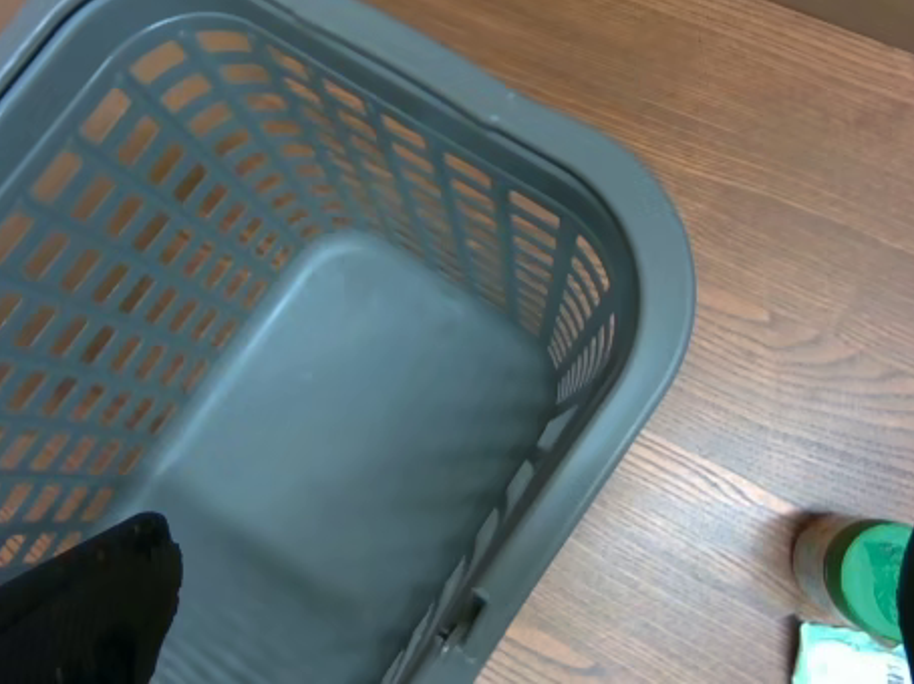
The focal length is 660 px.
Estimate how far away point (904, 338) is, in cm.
48.5
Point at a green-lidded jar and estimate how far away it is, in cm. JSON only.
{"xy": [848, 554], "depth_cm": 37.6}
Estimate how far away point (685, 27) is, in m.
0.56
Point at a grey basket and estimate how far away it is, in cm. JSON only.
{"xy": [278, 282], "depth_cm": 50.3}
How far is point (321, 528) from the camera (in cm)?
46.7
